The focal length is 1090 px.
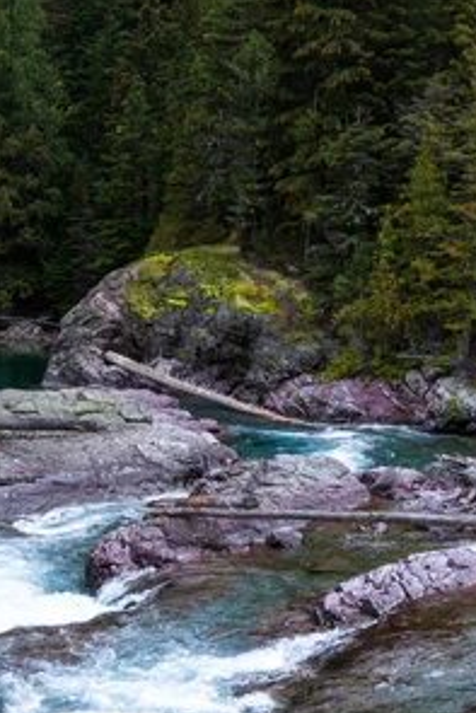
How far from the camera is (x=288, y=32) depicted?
148ft

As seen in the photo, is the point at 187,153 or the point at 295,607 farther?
the point at 187,153

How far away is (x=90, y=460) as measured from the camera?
95.2 ft

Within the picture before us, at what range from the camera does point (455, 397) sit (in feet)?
119

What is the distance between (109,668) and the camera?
55.3 feet

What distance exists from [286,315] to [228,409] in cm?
539

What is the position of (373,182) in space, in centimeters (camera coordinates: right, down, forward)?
(524, -677, 4221)

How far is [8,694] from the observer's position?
15.8 m

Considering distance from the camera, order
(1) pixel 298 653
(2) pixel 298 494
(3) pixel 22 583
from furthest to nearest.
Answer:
(2) pixel 298 494, (3) pixel 22 583, (1) pixel 298 653

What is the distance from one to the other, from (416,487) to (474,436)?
29.1ft

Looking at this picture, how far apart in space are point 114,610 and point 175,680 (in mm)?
3273

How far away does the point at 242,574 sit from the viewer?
69.5 ft

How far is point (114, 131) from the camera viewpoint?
55.4 meters

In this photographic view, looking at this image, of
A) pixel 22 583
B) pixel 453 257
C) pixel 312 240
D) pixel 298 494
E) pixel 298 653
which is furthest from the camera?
pixel 312 240

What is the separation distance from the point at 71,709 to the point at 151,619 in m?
3.61

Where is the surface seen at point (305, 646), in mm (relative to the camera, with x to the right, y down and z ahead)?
(1048, 4557, 17694)

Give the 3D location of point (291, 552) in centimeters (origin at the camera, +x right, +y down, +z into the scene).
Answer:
(106, 395, 2257)

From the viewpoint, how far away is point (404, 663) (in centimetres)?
1684

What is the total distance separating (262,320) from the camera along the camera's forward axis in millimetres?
41287

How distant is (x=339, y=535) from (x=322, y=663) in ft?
22.0

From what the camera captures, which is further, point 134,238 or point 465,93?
point 134,238

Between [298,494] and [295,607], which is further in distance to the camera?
[298,494]

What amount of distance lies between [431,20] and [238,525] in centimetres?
2904
